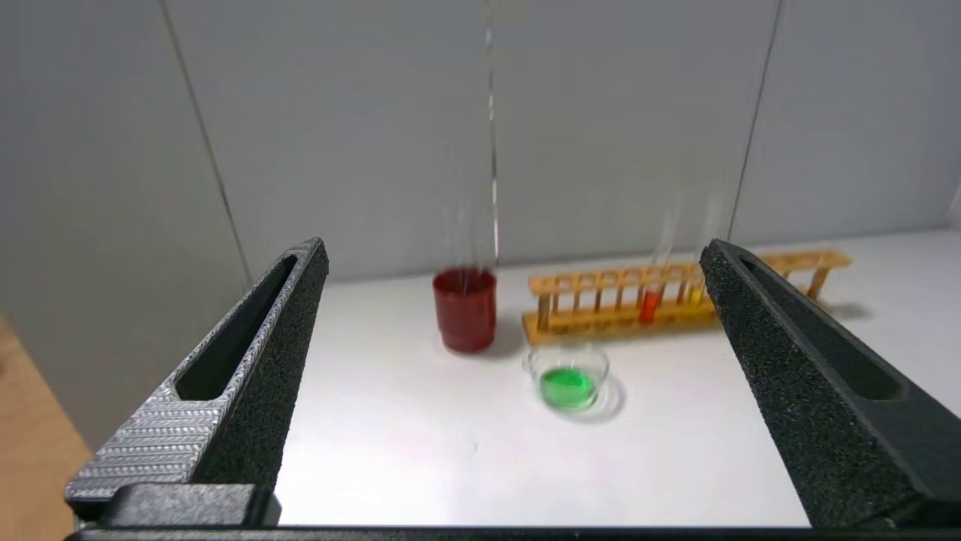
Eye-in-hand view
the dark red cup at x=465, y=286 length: 10.7 cm
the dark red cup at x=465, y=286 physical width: 7.3 cm
